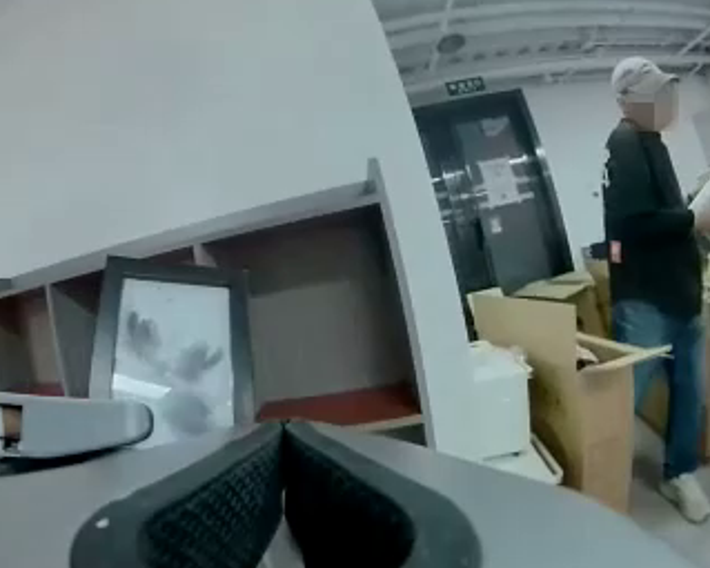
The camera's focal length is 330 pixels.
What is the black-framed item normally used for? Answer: displaying a picture
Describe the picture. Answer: A gripper's dark fingers point toward a shelf unit holding a black-framed picture, while a person in a cap and dark top stands near open cardboard boxes and a dark door on the right.
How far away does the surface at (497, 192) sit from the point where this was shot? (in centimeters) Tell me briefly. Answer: Around 330.7 centimetres.
